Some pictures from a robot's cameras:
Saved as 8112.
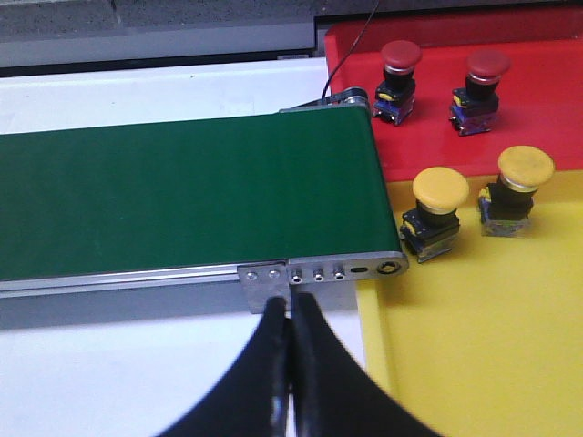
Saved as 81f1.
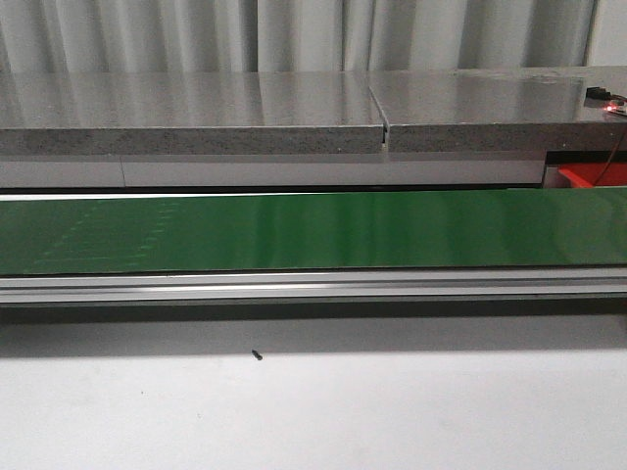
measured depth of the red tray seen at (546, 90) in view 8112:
49 cm
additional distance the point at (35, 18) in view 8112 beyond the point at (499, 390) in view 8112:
20 cm
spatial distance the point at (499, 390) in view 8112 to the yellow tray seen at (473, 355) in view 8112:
3 cm
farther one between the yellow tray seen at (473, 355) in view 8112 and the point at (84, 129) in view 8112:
the point at (84, 129) in view 8112
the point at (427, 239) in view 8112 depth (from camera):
34 cm
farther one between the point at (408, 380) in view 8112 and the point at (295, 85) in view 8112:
the point at (295, 85) in view 8112
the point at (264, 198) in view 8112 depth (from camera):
33 cm
